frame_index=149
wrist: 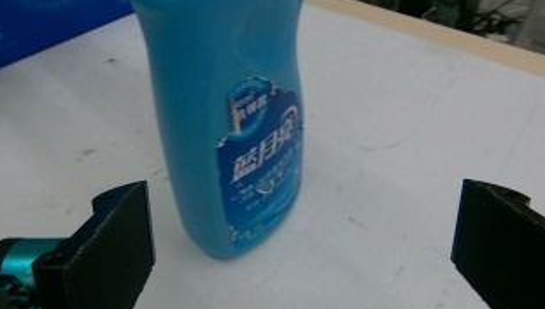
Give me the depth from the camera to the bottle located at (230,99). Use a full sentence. Measured from the camera, the bottle located at (230,99) is 6.3 in away.
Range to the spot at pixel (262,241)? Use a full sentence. The z-distance from the camera to the spot at pixel (262,241) is 9.3 in.
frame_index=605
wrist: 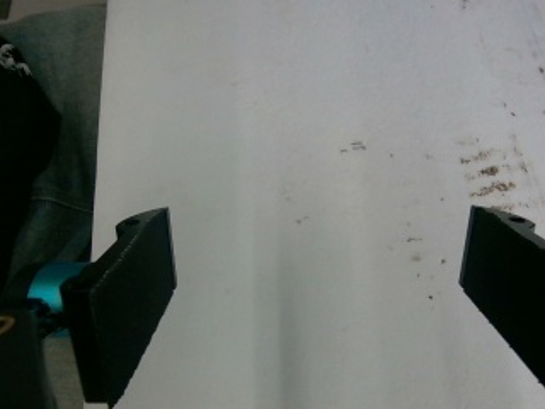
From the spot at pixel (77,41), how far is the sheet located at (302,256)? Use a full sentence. The vector from the spot at pixel (77,41) to the sheet located at (302,256) has a length of 13.5 in.
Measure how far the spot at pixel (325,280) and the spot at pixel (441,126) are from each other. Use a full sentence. The actual distance between the spot at pixel (325,280) and the spot at pixel (441,126) is close to 4.8 in.
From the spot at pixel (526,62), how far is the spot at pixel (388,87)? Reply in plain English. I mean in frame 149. Straight-line distance, the spot at pixel (526,62) to the spot at pixel (388,87): 6.1 in.
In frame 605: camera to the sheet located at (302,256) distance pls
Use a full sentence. The distance between the lens and the sheet located at (302,256) is 8.3 in.
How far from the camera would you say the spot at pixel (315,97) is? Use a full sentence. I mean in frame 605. The spot at pixel (315,97) is at a depth of 9.5 in.
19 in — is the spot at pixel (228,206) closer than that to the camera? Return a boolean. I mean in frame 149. true
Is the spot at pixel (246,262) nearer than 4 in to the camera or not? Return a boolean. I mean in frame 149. false
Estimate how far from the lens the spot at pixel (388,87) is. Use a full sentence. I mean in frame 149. The range from the camera to the spot at pixel (388,87) is 14.2 in.
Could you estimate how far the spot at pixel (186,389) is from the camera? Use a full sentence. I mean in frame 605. In camera coordinates, the spot at pixel (186,389) has a depth of 7.6 in.
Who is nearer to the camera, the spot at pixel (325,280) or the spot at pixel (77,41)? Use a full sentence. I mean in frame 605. In the comparison between the spot at pixel (325,280) and the spot at pixel (77,41), the closer to the camera is the spot at pixel (325,280).
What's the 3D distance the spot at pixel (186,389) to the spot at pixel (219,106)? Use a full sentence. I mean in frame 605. The spot at pixel (186,389) and the spot at pixel (219,106) sit about 6.6 in from each other.
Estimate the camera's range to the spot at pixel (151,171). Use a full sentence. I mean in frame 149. The estimated depth of the spot at pixel (151,171) from the camera is 11.2 in.
